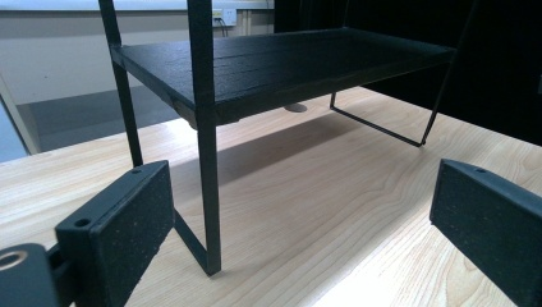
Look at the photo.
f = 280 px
Q: Say the depth of pixel 179,284. I need it in inches.
A: Roughly 11.7 in from the viewpoint.
Q: Can you tell how much farther the camera is from pixel 74,114 than from pixel 398,236, in inches?
A: Pixel 74,114 is farther by 48.8 in.
Q: Give the depth of pixel 63,124 relative to the camera. I need it in inches.
A: Approximately 63.4 in.
Q: I'd like the distance from the camera to pixel 332,215. I need it in inches.
A: The depth is 16.1 in.
Q: What's the depth to pixel 266,28, in inches?
A: 72.5 in.
Q: So how far away from us is pixel 237,248 in this picture, in inches?
A: About 13.6 in.
